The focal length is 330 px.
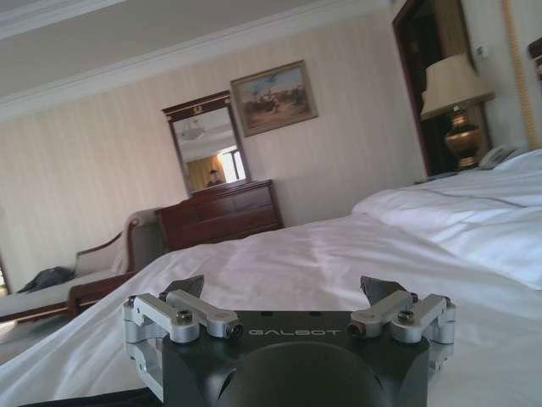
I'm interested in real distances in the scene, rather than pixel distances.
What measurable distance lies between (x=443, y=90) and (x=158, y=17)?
2.377 m

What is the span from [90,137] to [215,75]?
1.528 meters

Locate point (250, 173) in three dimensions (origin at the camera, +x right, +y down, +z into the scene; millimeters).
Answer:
(-184, -345, 3519)

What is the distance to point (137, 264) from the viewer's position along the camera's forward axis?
2.968 metres

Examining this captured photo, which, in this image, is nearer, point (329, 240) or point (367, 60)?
point (329, 240)

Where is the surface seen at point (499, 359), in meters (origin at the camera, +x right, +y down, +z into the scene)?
(0.237, 0.157, 0.337)

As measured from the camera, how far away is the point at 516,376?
0.307m

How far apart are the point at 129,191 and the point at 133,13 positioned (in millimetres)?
1729

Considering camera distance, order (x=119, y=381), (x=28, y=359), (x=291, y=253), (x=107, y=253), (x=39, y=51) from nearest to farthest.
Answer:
(x=119, y=381), (x=28, y=359), (x=291, y=253), (x=39, y=51), (x=107, y=253)

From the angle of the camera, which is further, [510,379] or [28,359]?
[28,359]

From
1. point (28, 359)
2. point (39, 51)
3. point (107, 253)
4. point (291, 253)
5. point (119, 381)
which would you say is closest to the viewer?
point (119, 381)

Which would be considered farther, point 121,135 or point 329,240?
point 121,135

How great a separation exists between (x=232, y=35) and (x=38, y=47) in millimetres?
1762

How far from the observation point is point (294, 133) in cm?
347.4

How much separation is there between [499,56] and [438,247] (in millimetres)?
1875

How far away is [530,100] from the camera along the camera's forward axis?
1.815 meters

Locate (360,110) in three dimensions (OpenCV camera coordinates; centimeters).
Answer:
(95.6, -98.5, 341.9)

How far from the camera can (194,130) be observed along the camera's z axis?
11.430 feet

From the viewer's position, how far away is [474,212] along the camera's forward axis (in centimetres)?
68.1

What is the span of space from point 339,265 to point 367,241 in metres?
0.160

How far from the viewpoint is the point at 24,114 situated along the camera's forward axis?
3.608 m

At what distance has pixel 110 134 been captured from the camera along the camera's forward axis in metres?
3.579

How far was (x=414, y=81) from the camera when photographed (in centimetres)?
321.7
